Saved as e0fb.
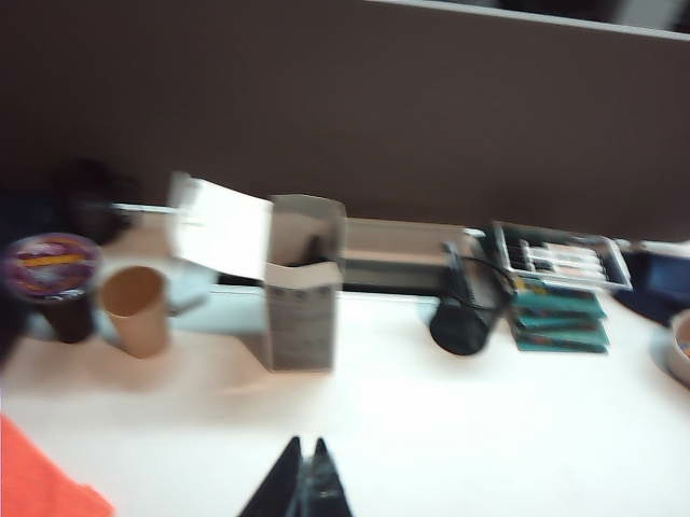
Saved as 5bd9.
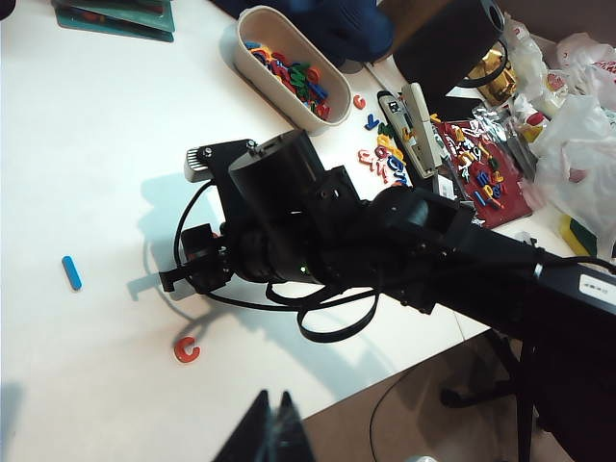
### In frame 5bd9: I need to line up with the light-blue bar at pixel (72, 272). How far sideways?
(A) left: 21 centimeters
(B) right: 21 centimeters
(A) left: 21 centimeters

